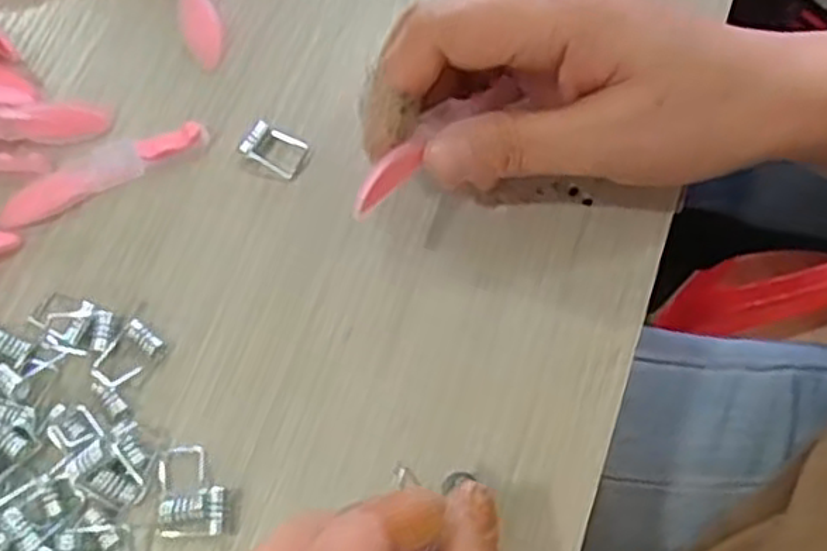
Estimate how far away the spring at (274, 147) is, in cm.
31.3
